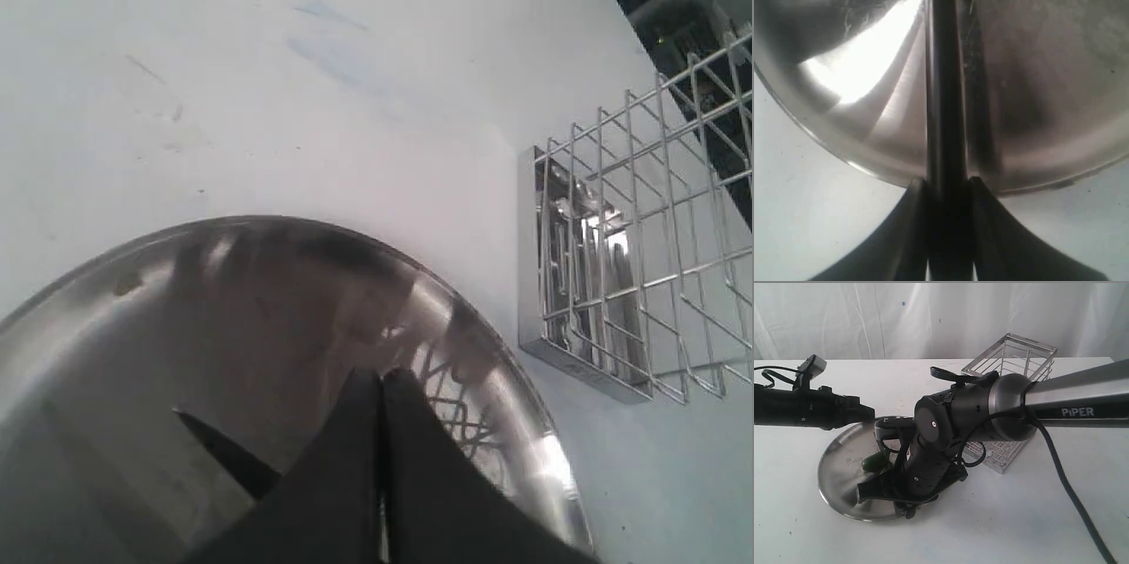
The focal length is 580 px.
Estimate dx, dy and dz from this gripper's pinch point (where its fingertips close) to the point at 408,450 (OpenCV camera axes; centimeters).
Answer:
(0.3, -0.3, -3.5)

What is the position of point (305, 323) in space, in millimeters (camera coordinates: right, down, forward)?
(-29, 29, 248)

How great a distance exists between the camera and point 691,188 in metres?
0.618

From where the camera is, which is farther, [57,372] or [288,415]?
[288,415]

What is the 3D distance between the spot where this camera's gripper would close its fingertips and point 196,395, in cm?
11.1

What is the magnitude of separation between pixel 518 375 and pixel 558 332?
0.055 meters

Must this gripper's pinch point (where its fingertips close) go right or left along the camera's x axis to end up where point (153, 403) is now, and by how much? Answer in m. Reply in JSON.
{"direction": "left", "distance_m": 0.077}

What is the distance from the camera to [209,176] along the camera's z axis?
0.249 metres

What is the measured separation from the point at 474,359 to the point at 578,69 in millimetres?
393

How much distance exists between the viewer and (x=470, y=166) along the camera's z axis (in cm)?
37.5

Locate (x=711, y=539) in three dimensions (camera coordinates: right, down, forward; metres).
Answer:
(0.202, 0.170, 0.348)

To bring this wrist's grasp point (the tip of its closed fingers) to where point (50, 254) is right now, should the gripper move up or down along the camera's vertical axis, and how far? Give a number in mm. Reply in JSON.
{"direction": "up", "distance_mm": 32}

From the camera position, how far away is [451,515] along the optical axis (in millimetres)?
68

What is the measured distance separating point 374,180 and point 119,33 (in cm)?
13.8

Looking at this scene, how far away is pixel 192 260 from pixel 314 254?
0.180 feet

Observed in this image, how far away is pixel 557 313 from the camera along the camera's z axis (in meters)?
0.324

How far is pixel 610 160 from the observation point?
507 mm

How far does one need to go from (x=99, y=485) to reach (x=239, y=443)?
0.153 feet

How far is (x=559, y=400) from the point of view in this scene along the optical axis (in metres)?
0.325

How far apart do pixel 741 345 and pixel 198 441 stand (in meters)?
0.477

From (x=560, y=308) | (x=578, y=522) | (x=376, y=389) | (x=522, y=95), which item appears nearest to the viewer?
(x=376, y=389)

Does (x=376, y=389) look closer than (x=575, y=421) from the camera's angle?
Yes

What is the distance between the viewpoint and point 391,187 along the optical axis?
1.044 ft

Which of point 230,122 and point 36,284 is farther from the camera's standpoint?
point 230,122

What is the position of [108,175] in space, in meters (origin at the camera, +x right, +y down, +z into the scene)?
(-0.102, -0.031, 0.223)

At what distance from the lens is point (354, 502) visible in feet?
0.234

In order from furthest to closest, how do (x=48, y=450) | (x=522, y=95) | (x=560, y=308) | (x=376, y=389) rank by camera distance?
(x=522, y=95) > (x=560, y=308) > (x=48, y=450) > (x=376, y=389)
